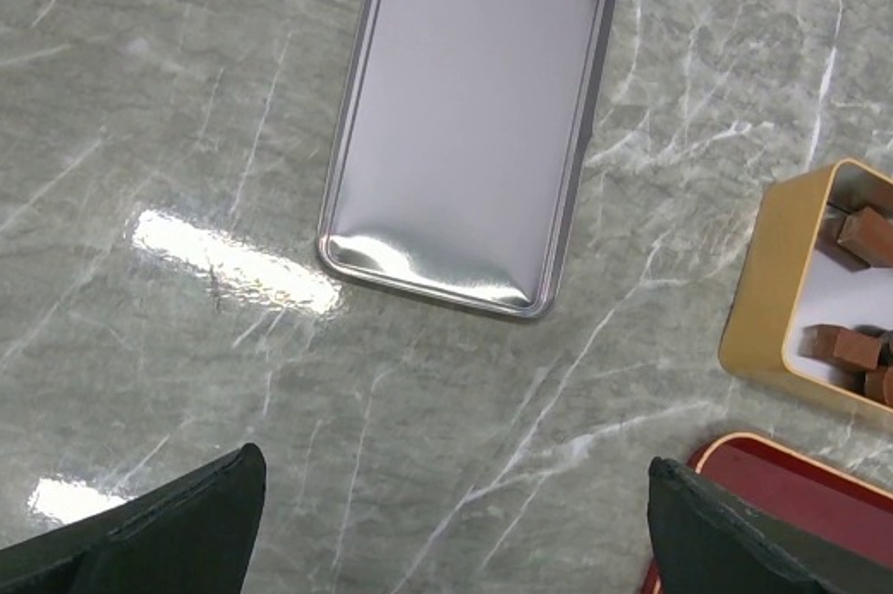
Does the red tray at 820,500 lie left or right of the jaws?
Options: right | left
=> right
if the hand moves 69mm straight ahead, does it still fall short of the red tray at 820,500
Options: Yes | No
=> Yes
